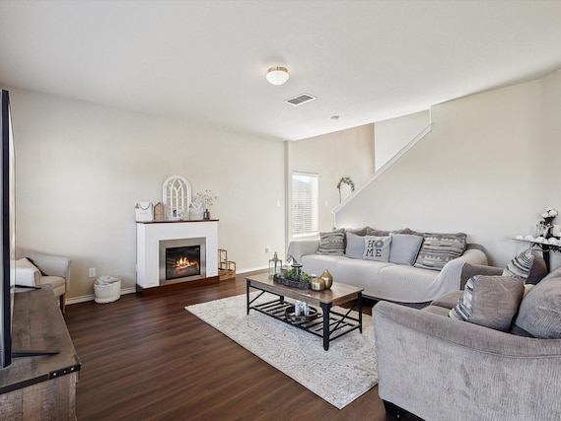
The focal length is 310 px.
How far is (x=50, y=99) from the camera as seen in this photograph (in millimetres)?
3822

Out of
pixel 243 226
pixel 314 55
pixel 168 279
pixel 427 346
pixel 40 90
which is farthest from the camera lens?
pixel 243 226

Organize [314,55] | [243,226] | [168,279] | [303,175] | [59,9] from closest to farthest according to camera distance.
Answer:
[59,9] < [314,55] < [168,279] < [243,226] < [303,175]

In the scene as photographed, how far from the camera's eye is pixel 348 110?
4.54m

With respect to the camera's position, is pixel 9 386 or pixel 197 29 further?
pixel 197 29

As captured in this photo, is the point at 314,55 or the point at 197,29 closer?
the point at 197,29

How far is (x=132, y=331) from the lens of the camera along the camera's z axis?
3079 millimetres

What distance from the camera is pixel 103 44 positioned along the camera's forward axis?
8.56 ft

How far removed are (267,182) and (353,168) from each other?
310 centimetres

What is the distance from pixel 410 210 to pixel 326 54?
2761mm

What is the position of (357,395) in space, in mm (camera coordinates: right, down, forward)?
(505, 1227, 2083)

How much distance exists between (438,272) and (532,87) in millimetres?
2338

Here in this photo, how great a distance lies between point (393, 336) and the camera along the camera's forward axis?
1787 millimetres

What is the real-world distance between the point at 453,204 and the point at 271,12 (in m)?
3.41

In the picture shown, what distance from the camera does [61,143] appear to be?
3.90 m

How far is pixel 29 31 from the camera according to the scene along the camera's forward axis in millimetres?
2409

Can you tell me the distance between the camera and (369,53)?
2880 millimetres

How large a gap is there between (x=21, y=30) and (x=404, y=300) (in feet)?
14.8

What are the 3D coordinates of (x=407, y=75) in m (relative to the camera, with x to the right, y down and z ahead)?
(1.35, -1.44, 3.38)

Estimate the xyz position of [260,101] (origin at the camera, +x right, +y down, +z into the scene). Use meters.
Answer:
(-0.27, -1.44, 4.09)

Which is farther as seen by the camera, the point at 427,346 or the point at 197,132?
the point at 197,132

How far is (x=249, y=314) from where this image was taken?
3.55 metres

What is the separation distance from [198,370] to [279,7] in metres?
2.74
